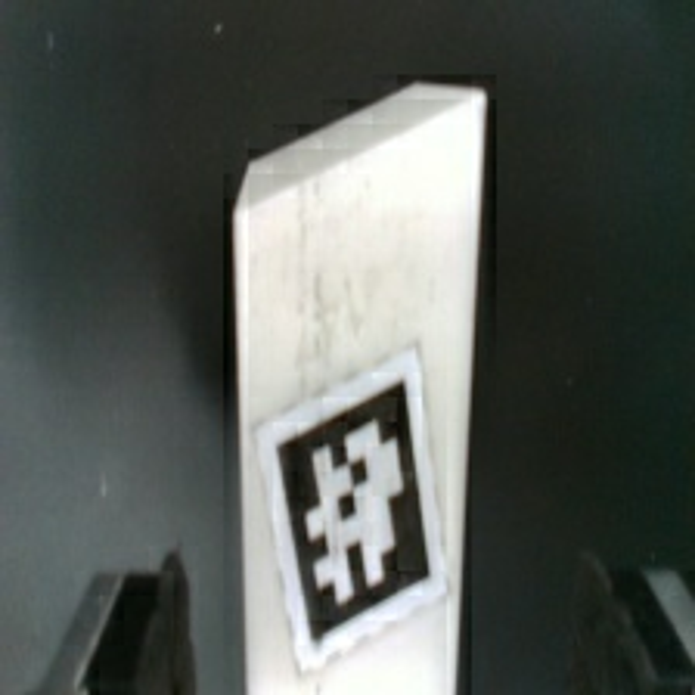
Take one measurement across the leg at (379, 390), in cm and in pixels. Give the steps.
Physical span ≈ 3.4 cm
Edges: (239, 384), (468, 395)
Span in pixels = sqrt((468 - 239)^2 + (395 - 384)^2) = 229 px
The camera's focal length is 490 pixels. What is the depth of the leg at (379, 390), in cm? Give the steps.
Depth = focal length * physical span / span in pixels = 490 * 3.4 / 229 = 7.3 cm
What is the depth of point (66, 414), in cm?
10.1
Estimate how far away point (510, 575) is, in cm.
12.3
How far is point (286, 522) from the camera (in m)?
0.07
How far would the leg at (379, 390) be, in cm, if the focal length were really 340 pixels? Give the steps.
Depth = focal length * physical span / span in pixels = 340 * 3.4 / 229 = 5.0 cm
